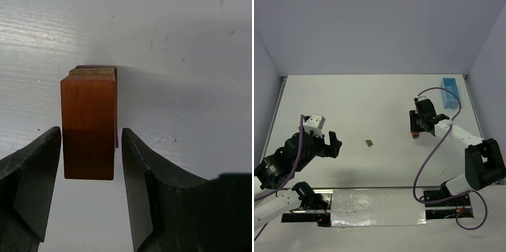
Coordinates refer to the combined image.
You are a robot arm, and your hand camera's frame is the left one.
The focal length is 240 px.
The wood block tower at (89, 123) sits 0.017 meters from the gripper's fingertips.
